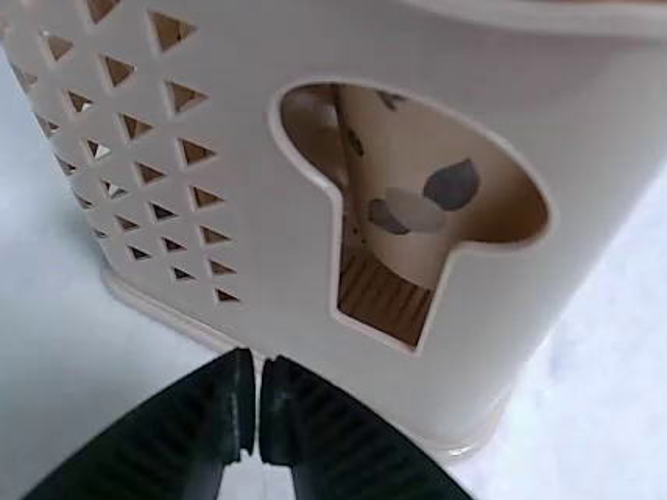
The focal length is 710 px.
**Question:** Which is the far one, pixel (465, 455) or pixel (388, 301)?
**Answer:** Pixel (465, 455).

**Question:** Give me the depth of pixel (412, 390).
**Answer:** 186mm.

**Question:** Need depth of pixel (248, 235) from the camera.
**Answer:** 165mm.

